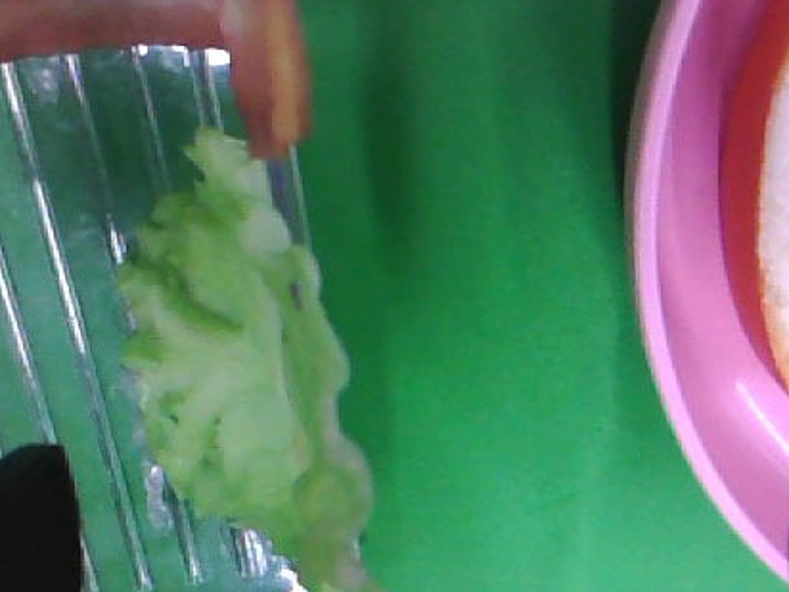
If this photo were rotated 180 degrees, would the plate @ 742,433 end up left of centre?
Yes
If the plate @ 742,433 were dragged vertically to the bottom of the photo, would the bottom-right quarter contain it?
Yes
